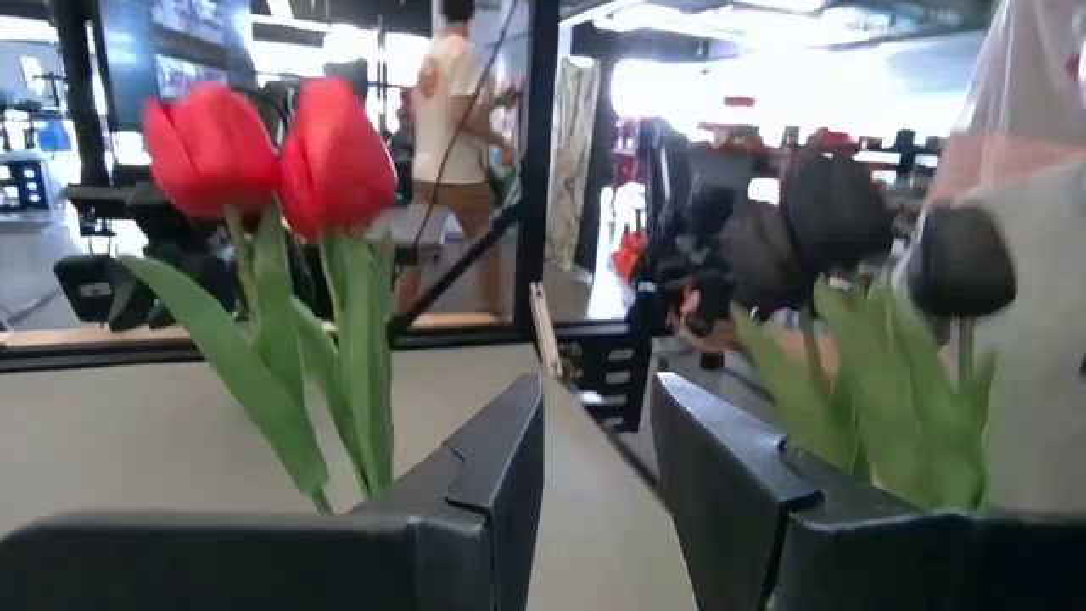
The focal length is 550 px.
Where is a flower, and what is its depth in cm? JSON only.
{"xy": [206, 134], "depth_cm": 18.8}
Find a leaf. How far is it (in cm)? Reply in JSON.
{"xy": [255, 387], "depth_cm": 19.2}
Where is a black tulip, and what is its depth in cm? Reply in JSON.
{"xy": [959, 272], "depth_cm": 20.5}
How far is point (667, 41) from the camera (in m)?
4.61
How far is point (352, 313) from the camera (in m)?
0.18
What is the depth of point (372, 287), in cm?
17.7
